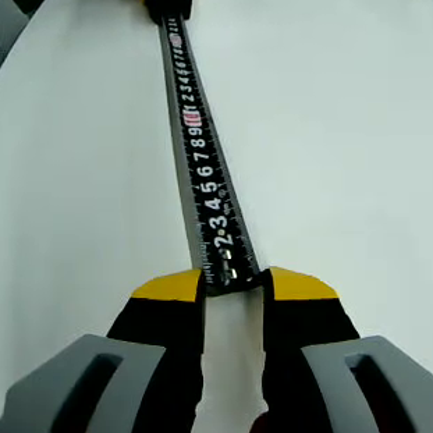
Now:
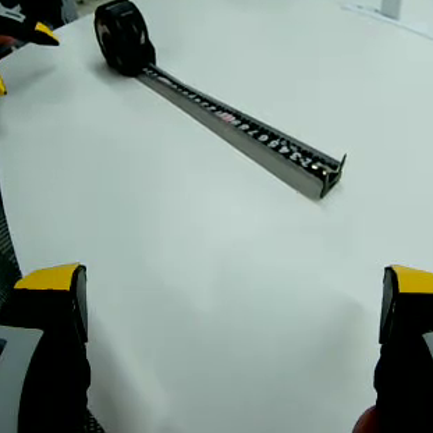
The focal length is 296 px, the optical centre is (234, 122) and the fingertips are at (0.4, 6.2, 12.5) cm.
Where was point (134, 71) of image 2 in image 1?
[156, 19]
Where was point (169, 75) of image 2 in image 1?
[187, 36]
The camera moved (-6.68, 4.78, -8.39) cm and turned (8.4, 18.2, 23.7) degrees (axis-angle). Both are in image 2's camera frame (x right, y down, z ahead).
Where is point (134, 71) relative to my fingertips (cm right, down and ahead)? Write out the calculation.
Same point in image 1: (156, 19)
Lens distortion: large, but it mostly cancels out here
With the camera's turn undone = (156, 19) rotated by (-8.4, -18.2, -23.7) degrees = (16, 117)
Disparity in x = 16 - 134 = -118 px
Pixels from centre = 16 - 234 = -218 px
Depth = (focal length * move right - pixels from centre * move ahead) / disparity = (296 * (-6.68) - (-218) * (-8.39)) / (-118) = (-1977.28 - 1829.02) / (-118) = -3806.3 / (-118) = 32.3 cm
Right of the camera ~ -11.5 cm
Down from the camera ~ -5.9 cm
Offset = (right, down, depth) - fingertips = (-11.5, -5.9, 32.3) - (0.4, 6.2, 12.5) = (-11.9, -12.1, 19.8) cm
Between the fingers? no
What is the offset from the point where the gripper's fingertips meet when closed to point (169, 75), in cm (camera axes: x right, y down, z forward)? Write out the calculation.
Same point in image 1: (187, 36)
Lens distortion: small
With the camera's turn undone = (187, 36) rotated by (-8.4, -18.2, -23.7) degrees = (61, 122)
Disparity in x = 61 - 169 = -108 px
Pixels from centre = 61 - 234 = -173 px
Depth = (focal length * move right - pixels from centre * move ahead) / disparity = (296 * (-6.68) - (-173) * (-8.39)) / (-108) = (-1977.28 - 1451.47) / (-108) = -3428.75 / (-108) = 31.7 cm
Right of the camera ~ -7.2 cm
Down from the camera ~ -5.2 cm
Offset = (right, down, depth) - fingertips = (-7.2, -5.2, 31.7) - (0.4, 6.2, 12.5) = (-7.6, -11.4, 19.2) cm
Between the fingers? no
